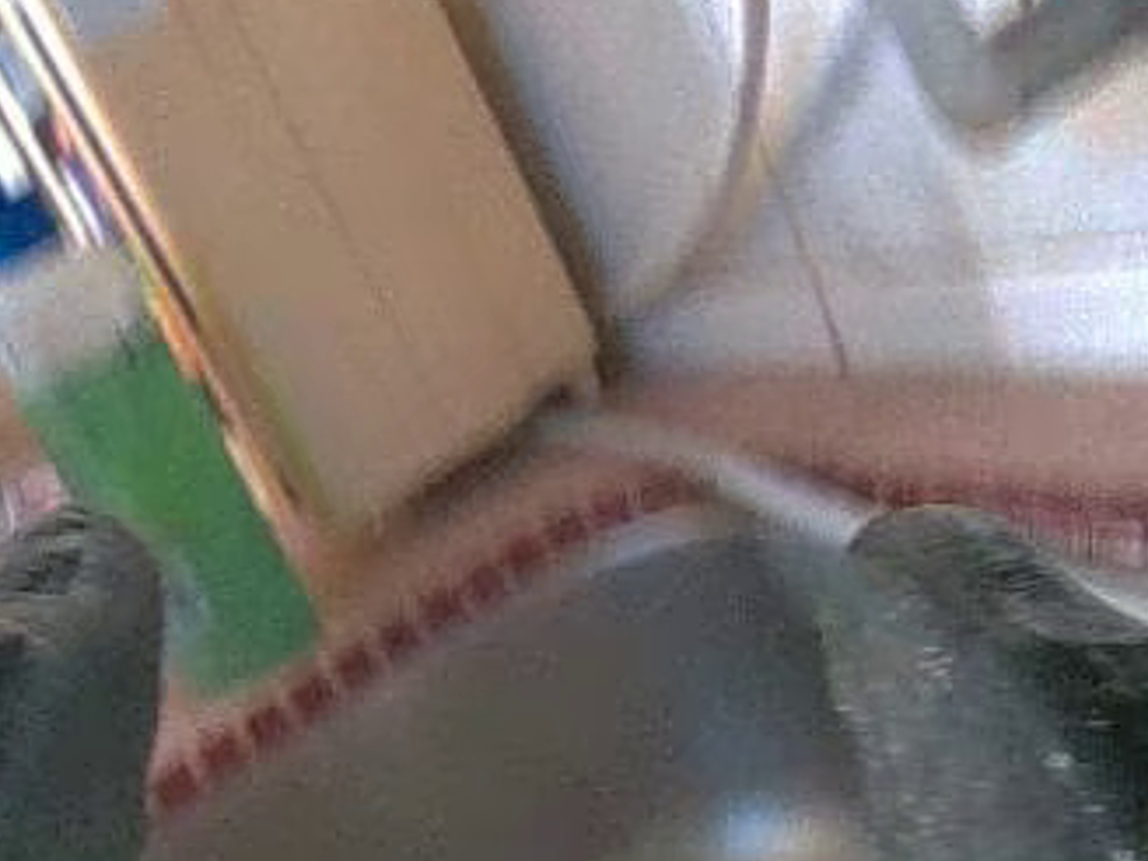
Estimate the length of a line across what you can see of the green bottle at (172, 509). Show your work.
Real span ≈ 16.3 cm
Opposite edges: (32, 260), (262, 669)
Span in the image = √((262 - 32)² + (669 - 260)²) = 469 px
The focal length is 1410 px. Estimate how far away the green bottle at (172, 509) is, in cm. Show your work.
Distance = focal length × real span / span in the image = 1410 × 16.3 / 469 = 49.0 cm
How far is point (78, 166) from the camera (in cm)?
53.8
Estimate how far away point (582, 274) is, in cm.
61.4
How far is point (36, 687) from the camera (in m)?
0.08
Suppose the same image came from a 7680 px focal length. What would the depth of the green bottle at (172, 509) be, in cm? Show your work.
Distance = focal length × real span / span in the image = 7680 × 16.3 / 469 = 266.9 cm
